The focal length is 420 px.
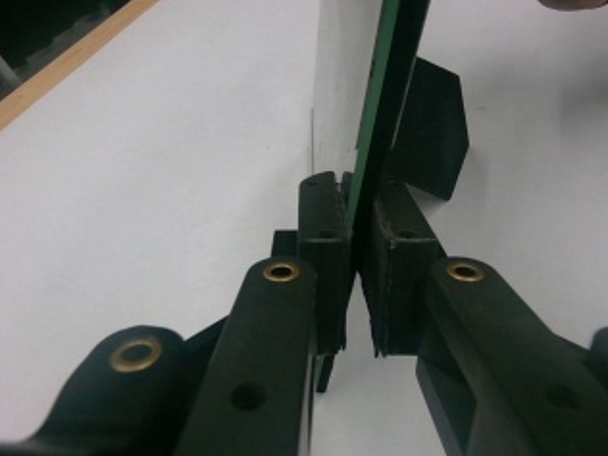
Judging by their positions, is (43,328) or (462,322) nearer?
(462,322)

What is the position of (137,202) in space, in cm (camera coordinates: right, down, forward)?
(-10.4, -1.6, 26.5)

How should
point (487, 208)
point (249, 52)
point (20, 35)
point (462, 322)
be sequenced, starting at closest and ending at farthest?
point (462, 322) < point (487, 208) < point (249, 52) < point (20, 35)

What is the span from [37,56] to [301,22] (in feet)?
6.24

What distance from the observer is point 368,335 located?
0.18m

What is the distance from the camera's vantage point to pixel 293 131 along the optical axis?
28.2cm

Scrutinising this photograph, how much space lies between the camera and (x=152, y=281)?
0.22 meters

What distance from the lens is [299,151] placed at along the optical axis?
26.8 centimetres

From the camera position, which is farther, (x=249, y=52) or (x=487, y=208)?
(x=249, y=52)

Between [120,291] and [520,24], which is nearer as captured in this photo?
[120,291]

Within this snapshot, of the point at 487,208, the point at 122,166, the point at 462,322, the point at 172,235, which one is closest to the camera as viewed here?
the point at 462,322

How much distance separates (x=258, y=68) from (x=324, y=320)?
30.3 cm

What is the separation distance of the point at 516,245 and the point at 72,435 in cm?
19.3

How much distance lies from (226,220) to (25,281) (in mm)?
117

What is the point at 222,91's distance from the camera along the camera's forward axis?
13.08 inches

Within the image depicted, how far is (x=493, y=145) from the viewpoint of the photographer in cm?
23.7

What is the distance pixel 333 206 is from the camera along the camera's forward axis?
0.10m

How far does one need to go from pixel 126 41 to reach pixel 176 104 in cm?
16.7

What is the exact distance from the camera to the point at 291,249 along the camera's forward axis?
97mm

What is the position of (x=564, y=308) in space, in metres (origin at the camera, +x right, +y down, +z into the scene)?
(0.110, 0.034, 0.170)

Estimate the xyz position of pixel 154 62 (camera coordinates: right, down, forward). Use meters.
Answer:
(-0.138, -0.154, 0.391)

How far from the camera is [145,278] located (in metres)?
0.23

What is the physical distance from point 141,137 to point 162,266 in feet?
0.42
